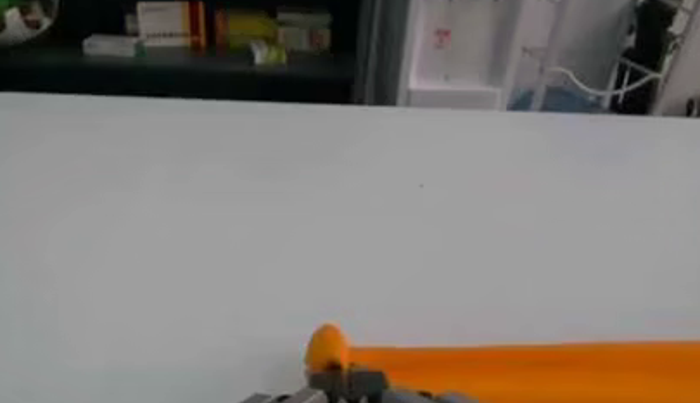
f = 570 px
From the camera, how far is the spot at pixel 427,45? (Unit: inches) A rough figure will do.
55 inches or so.
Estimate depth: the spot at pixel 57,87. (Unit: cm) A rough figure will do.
About 167 centimetres.
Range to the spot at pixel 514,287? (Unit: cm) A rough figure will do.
Its depth is about 29 centimetres.
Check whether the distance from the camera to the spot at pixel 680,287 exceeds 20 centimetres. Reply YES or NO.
YES.
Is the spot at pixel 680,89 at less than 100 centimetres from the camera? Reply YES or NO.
NO.
